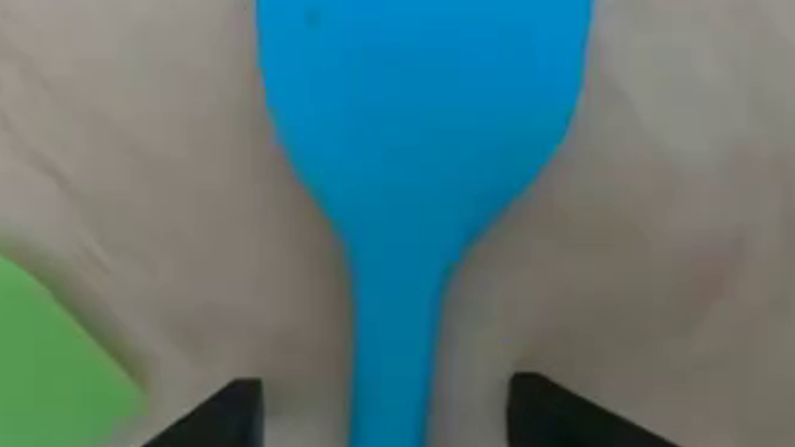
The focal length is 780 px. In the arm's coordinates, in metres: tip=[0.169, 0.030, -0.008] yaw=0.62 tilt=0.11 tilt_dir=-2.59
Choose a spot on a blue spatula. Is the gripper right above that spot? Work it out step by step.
Blue spatula: at (426, 102)
Going straight down, the gripper lands at: (383, 408)
Error right in the image ≈ 0.004 m
Error up in the image ≈ 0.043 m
Image right, in the arm's axes = (cos(yaw), sin(yaw)) = (cos(0.62), sin(0.62)) = (0.814, 0.581)
Image up, in the arm's axes = (-sin(yaw), cos(yaw)) = (-0.581, 0.814)
Move = error right · image right + error up · image up = 0.004 · (0.814, 0.581) + 0.043 · (-0.581, 0.814) = (-0.022, 0.037) m
Target = tip + move = (0.169, 0.030) + (-0.022, 0.037) = (0.147, 0.067) m
Length of the move = √((-0.022)² + 0.037²) = 0.043 m
Lined up (within 0.02 m)? 0.043 ≥ 0.02, so no
